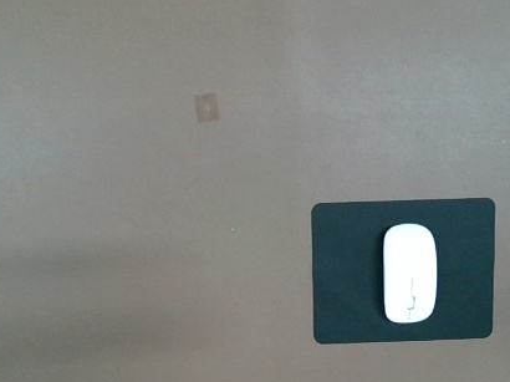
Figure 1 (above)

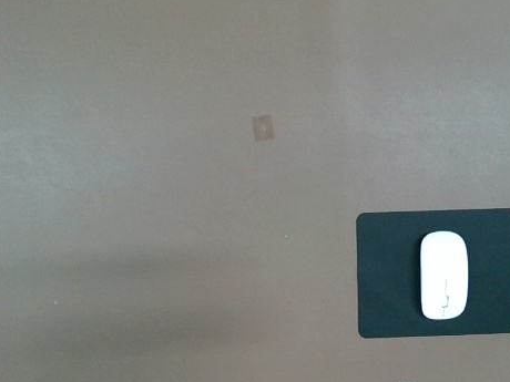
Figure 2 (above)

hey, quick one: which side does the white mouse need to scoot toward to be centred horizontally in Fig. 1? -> left
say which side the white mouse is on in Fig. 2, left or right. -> right
